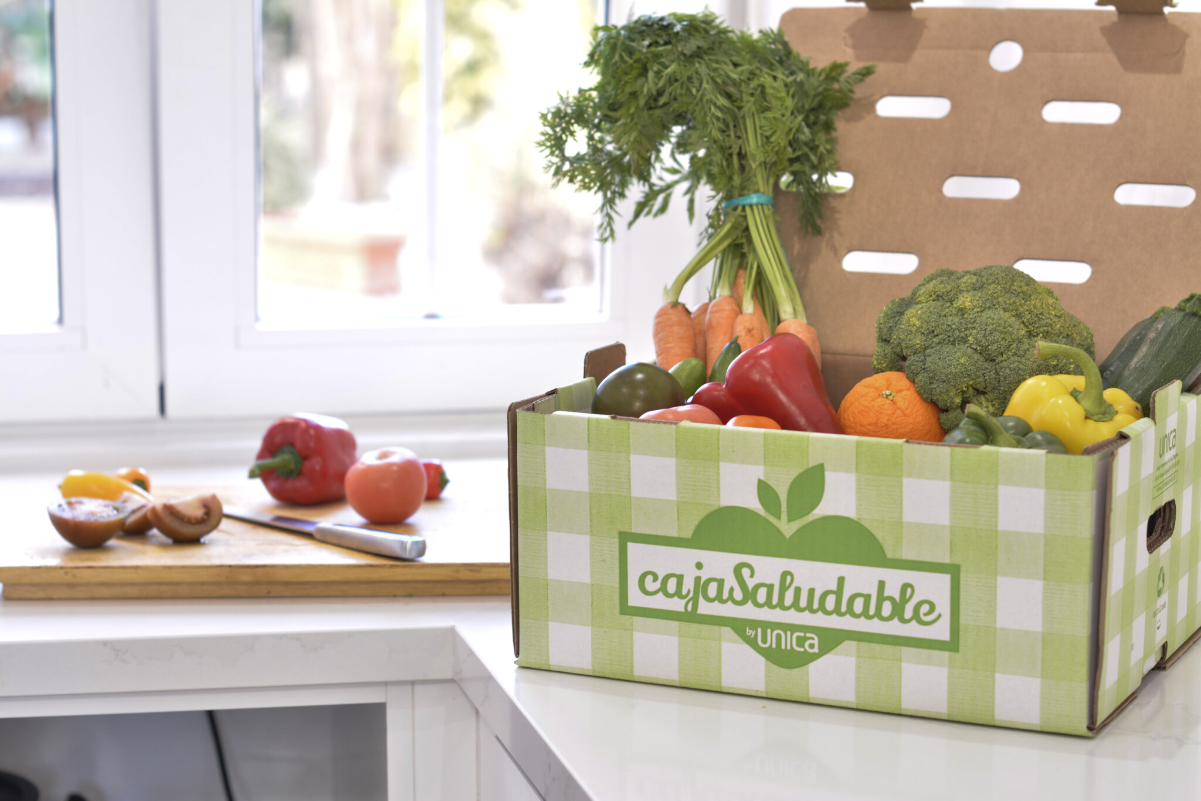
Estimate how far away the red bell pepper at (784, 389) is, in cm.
175.0
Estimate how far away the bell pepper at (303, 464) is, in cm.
214.4
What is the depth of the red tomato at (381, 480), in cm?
208.3
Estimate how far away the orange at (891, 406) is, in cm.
171.5
